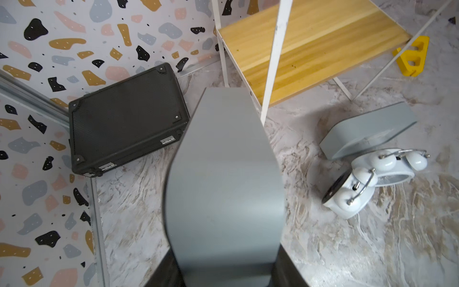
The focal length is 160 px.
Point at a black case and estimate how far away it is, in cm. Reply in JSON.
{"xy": [124, 119], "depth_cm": 40.4}
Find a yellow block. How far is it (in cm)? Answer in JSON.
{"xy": [412, 57], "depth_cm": 43.6}
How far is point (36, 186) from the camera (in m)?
0.37
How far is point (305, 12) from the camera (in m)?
0.32
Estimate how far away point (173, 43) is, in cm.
46.1
